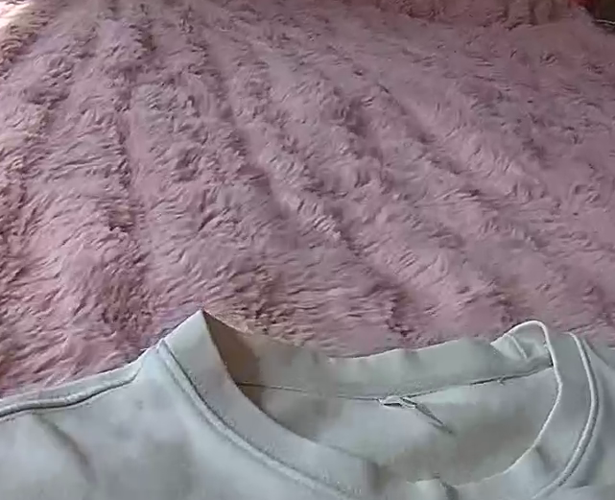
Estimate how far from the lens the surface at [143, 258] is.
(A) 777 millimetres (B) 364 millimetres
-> (B) 364 millimetres
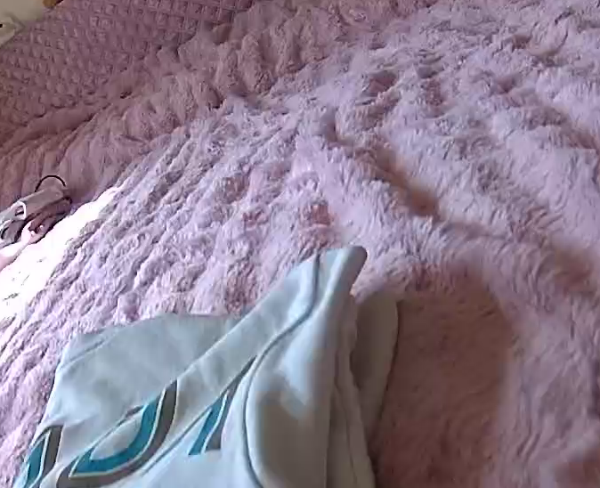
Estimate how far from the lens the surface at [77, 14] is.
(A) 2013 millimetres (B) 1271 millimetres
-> (A) 2013 millimetres
